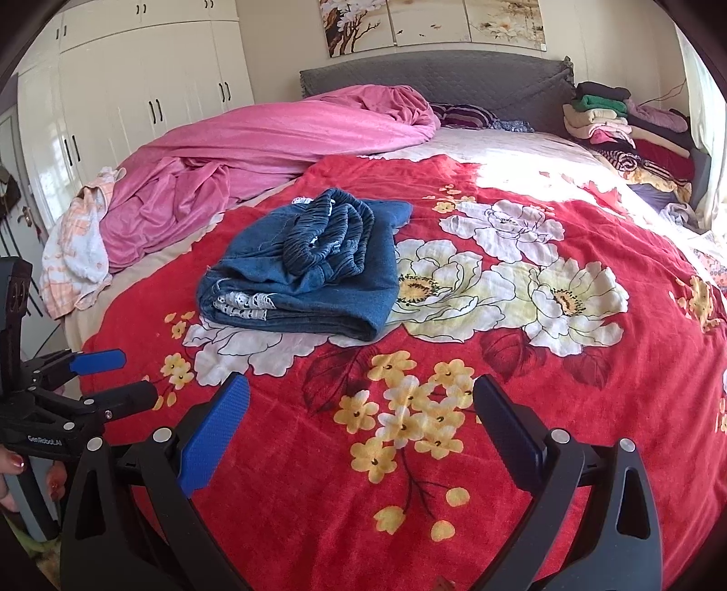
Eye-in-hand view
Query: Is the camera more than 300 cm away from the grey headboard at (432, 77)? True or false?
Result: false
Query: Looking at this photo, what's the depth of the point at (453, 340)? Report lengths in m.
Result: 0.191 m
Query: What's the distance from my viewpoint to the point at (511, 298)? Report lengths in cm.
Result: 22.7 cm
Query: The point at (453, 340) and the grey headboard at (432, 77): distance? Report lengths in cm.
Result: 211.4 cm
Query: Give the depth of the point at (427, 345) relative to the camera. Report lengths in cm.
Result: 19.2 cm
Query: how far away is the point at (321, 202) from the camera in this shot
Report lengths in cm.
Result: 25.7 cm
